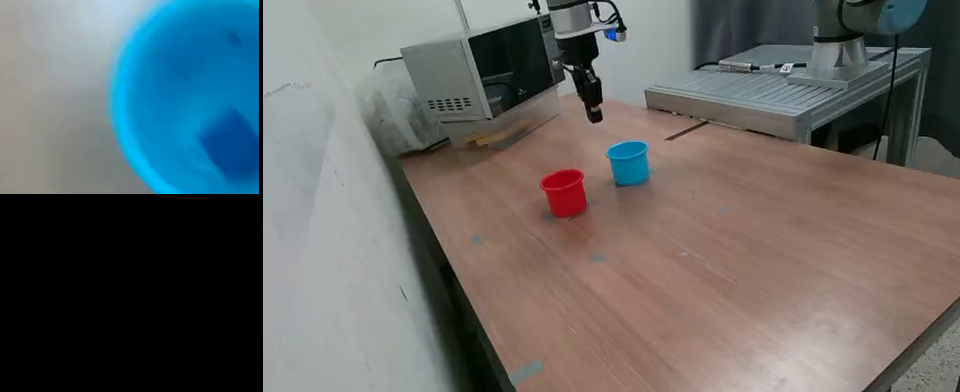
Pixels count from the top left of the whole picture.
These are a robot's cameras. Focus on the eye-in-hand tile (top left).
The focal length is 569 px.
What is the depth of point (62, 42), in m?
0.323
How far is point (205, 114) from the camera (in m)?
0.318
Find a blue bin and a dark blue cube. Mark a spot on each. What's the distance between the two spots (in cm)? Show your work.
Blue bin: pixel (224, 99), depth ≈ 31.7 cm
Dark blue cube: pixel (233, 143), depth ≈ 29.2 cm
Offset across the image ≈ 2.5 cm
Depth offset = 31.7 - 29.2 = 2.5 cm
Distance = sqrt(offset across the image^2 + depth offset^2) = sqrt(2.5^2 + 2.5^2) = 3.5 cm
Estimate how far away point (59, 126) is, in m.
0.329
